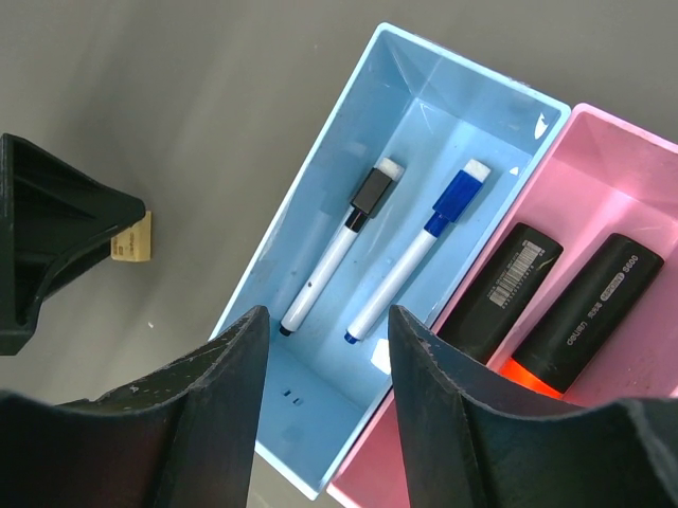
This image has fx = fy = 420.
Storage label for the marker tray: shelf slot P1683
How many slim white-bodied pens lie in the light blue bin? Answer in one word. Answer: Two
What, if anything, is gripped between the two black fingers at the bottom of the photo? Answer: Nothing is gripped between the fingers.
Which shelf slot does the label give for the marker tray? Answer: The marker tray goes in shelf slot P1683.
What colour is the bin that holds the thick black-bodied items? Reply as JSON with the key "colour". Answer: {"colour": "pink"}
What distance is the point at (x=580, y=363) from the camera at in centimetres? Use a full sentence. Answer: Relative to the camera, the point at (x=580, y=363) sits at a depth of 18.4 cm.
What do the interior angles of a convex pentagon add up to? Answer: 540 degrees
